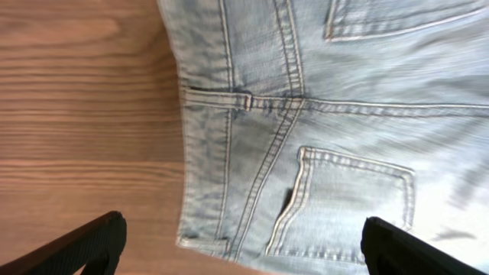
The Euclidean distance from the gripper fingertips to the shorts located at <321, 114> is 5.5 inches.
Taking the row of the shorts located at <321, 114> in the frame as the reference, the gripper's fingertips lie below it.
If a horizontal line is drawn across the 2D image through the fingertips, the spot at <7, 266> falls below it.
